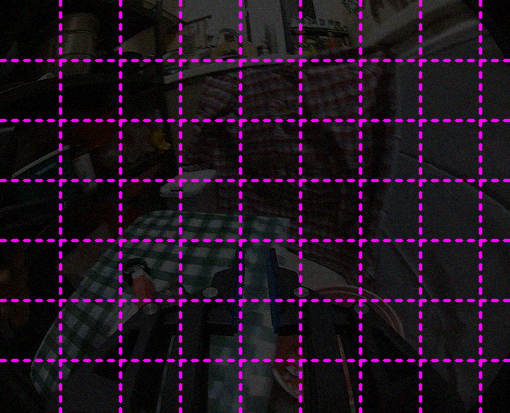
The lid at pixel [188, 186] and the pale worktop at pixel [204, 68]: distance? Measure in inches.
The distance from the lid at pixel [188, 186] to the pale worktop at pixel [204, 68] is 20.6 in.
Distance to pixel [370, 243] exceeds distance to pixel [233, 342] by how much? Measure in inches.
Along the viewing axis, pixel [370, 243] lies beyond pixel [233, 342] by 9.9 in.
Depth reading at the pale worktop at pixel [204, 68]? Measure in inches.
In this image, the depth of the pale worktop at pixel [204, 68] is roughly 26.3 in.
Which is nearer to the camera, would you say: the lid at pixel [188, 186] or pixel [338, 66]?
Of the lid at pixel [188, 186] and pixel [338, 66], nearest the camera position is pixel [338, 66].
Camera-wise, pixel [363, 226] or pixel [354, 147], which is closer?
In the depth comparison of pixel [363, 226] and pixel [354, 147], the closer one is pixel [354, 147].
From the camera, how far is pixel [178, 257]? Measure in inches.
From where the picture was taken, pixel [178, 257] is about 16.3 in away.
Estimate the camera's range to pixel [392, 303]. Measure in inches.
In camera coordinates, pixel [392, 303] has a depth of 12.1 in.
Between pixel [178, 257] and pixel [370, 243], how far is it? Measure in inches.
As the crow flies, pixel [370, 243] to pixel [178, 257] is 20.1 in.
